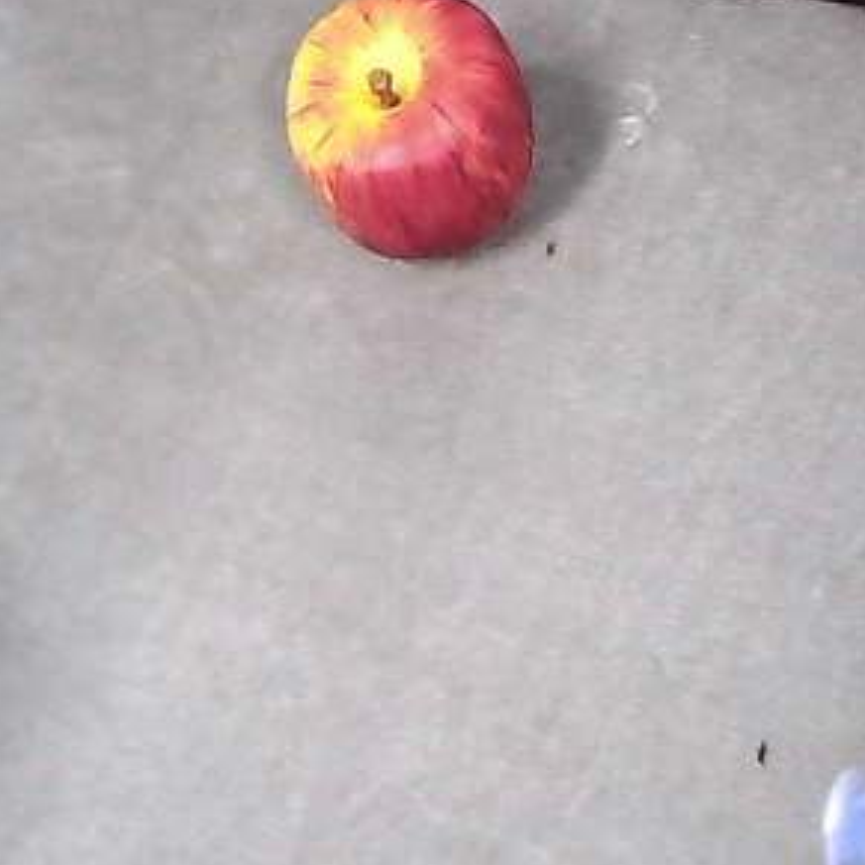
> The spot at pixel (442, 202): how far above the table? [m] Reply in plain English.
Measured up from the table, the spot at pixel (442, 202) is at 0.039 m.
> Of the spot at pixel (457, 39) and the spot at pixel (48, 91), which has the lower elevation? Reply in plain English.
The one that's lower is the spot at pixel (48, 91).
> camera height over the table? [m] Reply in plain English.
The lens's height over the table is 0.364 m.
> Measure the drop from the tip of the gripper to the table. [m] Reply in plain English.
The tool tip's height over the table is 0.233 m.
